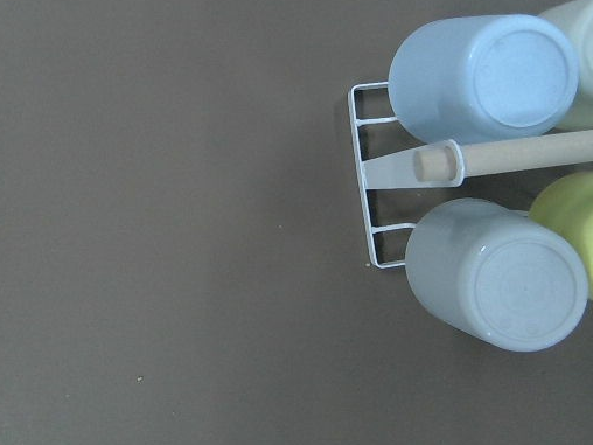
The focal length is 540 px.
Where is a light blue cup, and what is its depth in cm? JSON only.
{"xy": [482, 78], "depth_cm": 24.2}
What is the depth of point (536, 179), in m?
0.40
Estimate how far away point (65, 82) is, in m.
0.39
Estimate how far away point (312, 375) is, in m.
0.39
